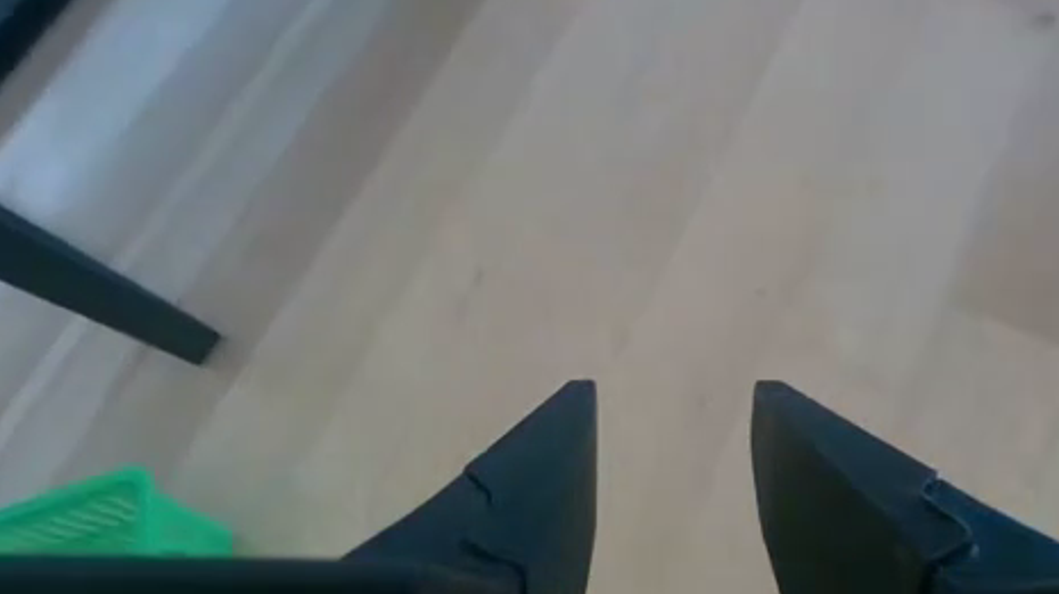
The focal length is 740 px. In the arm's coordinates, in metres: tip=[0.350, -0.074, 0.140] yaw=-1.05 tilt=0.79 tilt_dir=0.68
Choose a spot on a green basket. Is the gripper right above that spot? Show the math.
Green basket: at (103, 517)
Where the gripper would land: (708, 528)
Offset right in the picture ≈ -0.196 m
Offset up in the picture ≈ 0.003 m
Picture right, in the arm's axes = (cos(yaw), sin(yaw)) = (cos(-1.05), sin(-1.05)) = (0.498, -0.867)
Picture up, in the arm's axes = (-sin(yaw), cos(yaw)) = (0.867, 0.498)
Move = offset right × picture right + offset up × picture up = -0.196 × (0.498, -0.867) + 0.003 × (0.867, 0.498) = (-0.095, 0.171) m
Target = tip + move = (0.350, -0.074) + (-0.095, 0.171) = (0.255, 0.097) m
Distance to move = √((-0.095)² + 0.171²) = 0.196 m
Lined up (within 0.02 m)? 0.196 ≥ 0.02, so no
